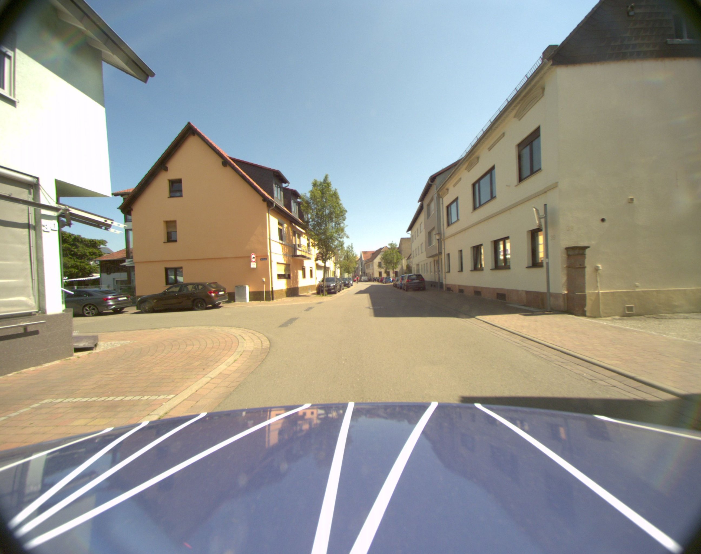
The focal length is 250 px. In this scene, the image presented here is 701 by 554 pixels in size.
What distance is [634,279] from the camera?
785 centimetres

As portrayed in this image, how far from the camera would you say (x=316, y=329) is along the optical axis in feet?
24.3

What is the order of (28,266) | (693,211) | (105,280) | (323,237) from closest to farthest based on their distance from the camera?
(28,266) < (693,211) < (323,237) < (105,280)

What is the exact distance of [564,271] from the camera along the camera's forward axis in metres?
8.00

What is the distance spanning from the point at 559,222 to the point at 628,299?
3240 mm

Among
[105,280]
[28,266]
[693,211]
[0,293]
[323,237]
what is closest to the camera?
[0,293]

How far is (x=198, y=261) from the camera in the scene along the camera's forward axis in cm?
1636

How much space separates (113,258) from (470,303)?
32733mm

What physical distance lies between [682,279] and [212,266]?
70.4 ft

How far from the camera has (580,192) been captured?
789 cm

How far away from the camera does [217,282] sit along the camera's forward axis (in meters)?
16.3

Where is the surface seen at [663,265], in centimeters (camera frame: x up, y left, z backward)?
(44, -992, -785)

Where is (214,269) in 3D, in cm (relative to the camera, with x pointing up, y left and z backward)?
(70, 908, -1627)

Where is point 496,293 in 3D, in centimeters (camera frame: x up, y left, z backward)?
(-63, -646, -1101)

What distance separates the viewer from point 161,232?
16430 millimetres

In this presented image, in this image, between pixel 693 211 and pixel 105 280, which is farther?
pixel 105 280

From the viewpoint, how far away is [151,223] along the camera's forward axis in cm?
1647

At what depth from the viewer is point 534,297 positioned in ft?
30.8

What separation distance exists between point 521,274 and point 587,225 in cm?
285

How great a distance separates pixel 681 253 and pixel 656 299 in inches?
65.3

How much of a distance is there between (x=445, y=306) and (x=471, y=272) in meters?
7.51

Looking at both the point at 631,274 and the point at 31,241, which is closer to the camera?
the point at 31,241

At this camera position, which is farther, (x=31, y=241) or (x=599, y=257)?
(x=599, y=257)
